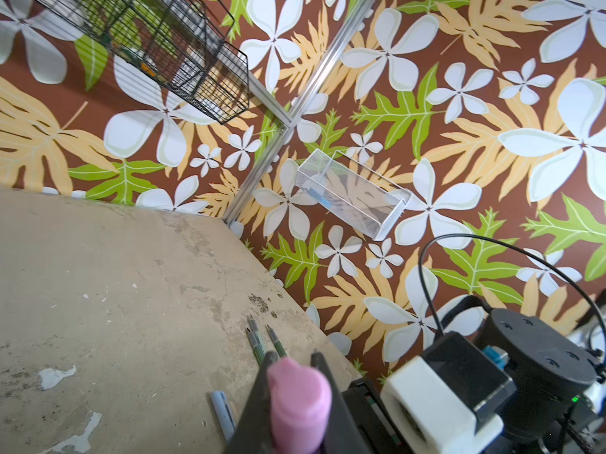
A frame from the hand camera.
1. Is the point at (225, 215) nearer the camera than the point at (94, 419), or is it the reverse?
the point at (94, 419)
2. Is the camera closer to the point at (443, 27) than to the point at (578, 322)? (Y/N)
N
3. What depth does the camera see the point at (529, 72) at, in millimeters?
613mm
